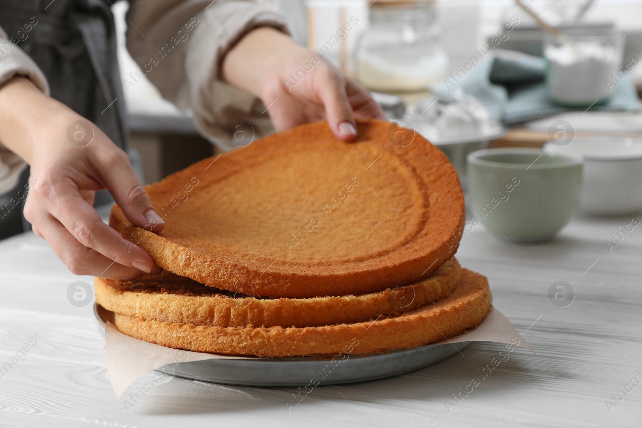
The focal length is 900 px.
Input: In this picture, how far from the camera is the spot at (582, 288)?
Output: I'd say 746 mm.
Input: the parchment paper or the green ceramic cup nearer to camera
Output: It looks like the parchment paper is nearer.
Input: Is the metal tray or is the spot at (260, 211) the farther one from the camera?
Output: The spot at (260, 211).
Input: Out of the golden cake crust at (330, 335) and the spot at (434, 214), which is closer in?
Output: Should be the golden cake crust at (330, 335).
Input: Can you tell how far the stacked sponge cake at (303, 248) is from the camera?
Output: The stacked sponge cake at (303, 248) sits about 628 mm away.
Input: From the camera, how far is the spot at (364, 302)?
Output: That's 572 mm.
